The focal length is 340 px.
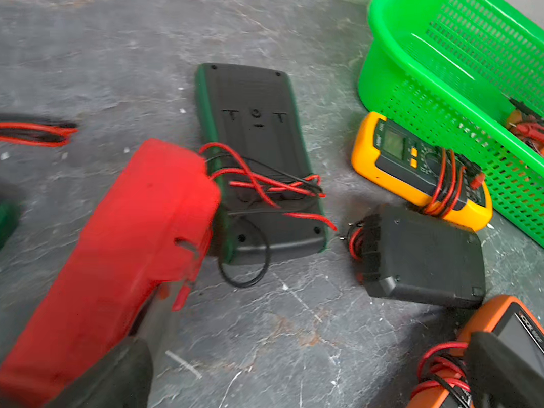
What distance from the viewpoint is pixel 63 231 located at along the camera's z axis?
24.0cm

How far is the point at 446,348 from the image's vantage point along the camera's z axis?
0.247m

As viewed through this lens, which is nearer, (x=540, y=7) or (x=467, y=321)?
(x=467, y=321)

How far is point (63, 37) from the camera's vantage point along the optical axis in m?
0.301

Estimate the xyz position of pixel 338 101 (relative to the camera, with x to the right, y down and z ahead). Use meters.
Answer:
(0.076, -0.109, 0.368)

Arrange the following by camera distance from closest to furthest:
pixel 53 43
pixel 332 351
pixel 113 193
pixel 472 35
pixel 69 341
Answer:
pixel 69 341
pixel 113 193
pixel 332 351
pixel 53 43
pixel 472 35

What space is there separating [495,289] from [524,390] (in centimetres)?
30.2

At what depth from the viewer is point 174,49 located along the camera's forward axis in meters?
0.331

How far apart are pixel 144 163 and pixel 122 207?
0.085 feet

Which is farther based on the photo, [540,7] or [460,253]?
[540,7]

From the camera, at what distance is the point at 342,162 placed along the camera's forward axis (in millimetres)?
332

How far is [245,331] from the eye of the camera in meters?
0.245

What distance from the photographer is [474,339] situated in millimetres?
93

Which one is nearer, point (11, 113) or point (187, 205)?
point (187, 205)

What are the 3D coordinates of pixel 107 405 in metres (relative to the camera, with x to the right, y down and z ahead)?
(-0.036, 0.041, 0.085)

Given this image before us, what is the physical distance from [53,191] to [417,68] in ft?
0.961

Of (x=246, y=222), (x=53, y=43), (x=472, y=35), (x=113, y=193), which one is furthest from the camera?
(x=472, y=35)

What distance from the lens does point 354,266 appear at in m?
0.288

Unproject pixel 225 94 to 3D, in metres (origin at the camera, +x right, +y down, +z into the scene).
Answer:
(-0.038, -0.087, 0.286)

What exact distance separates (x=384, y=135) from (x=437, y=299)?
0.142 metres

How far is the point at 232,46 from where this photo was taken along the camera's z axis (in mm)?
355

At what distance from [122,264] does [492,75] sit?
1.702 ft

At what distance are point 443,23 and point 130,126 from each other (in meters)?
0.428
